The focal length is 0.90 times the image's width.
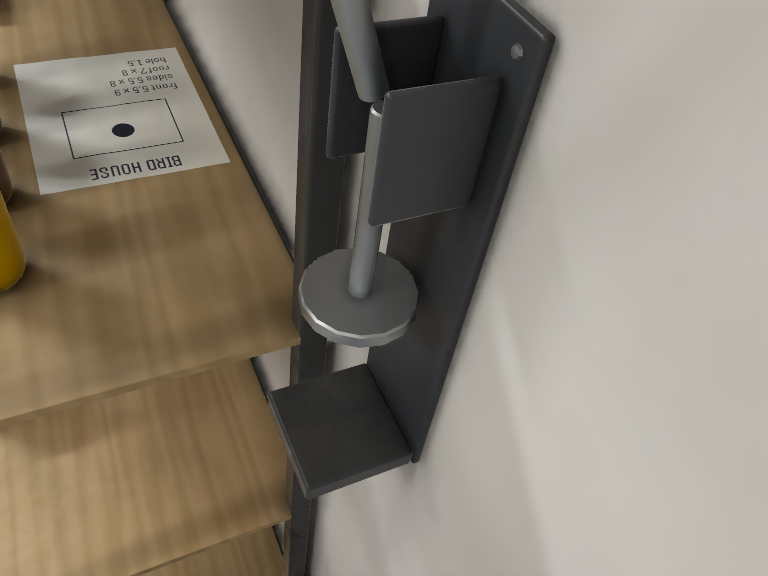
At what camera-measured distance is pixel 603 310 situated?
316mm

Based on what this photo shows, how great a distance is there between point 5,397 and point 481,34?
1.671 ft

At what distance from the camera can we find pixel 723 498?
0.905 feet

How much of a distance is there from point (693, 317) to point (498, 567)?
288 millimetres

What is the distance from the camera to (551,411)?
1.232ft

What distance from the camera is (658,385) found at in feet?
0.966

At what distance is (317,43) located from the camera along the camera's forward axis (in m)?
0.454

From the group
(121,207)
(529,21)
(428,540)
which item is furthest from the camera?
(121,207)

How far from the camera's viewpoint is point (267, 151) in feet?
2.578

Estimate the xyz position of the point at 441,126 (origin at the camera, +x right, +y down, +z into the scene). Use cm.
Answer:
(2.7, -7.7, 33.1)

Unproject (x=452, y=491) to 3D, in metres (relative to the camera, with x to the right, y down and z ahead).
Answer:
(0.052, 0.155, 0.529)

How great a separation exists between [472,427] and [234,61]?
56.2cm

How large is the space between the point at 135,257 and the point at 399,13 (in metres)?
0.430

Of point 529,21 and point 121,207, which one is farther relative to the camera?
point 121,207

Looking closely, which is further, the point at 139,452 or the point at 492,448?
the point at 139,452

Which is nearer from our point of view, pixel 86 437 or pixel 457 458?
pixel 457 458

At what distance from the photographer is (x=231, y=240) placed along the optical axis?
76.3cm

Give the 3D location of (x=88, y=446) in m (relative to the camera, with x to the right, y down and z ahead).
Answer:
(-0.435, 0.233, 1.020)

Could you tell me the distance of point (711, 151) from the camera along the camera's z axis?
0.242 meters

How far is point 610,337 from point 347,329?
17.0 centimetres

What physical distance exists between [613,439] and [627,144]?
0.141m

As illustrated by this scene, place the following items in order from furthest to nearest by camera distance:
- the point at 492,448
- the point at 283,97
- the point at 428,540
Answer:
the point at 283,97, the point at 428,540, the point at 492,448

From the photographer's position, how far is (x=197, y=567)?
1.329m
